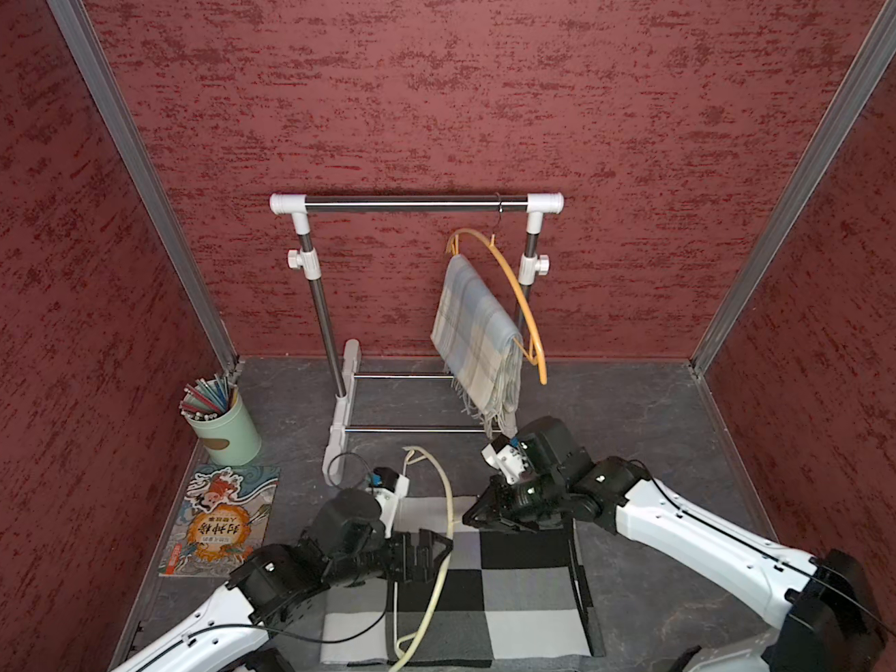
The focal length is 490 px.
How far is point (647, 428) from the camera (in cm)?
111.2
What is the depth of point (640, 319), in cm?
118.0
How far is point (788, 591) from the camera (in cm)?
43.6
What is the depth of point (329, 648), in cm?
79.6
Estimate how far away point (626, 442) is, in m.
1.090
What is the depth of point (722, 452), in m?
1.083
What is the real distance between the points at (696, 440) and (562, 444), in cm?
61.3
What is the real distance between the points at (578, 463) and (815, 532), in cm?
59.5
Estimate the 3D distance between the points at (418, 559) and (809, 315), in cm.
84.3
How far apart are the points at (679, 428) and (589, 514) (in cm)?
64.2
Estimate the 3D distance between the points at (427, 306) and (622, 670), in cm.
81.0
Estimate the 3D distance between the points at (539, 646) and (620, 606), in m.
0.169
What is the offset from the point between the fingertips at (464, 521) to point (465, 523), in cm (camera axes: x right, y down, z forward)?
0.1, 0.1, -1.1
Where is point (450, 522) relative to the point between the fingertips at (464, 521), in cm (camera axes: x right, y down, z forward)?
-2.2, 0.5, 1.5
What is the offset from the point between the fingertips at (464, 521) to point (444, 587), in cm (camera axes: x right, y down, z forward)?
-3.1, 9.3, -2.4
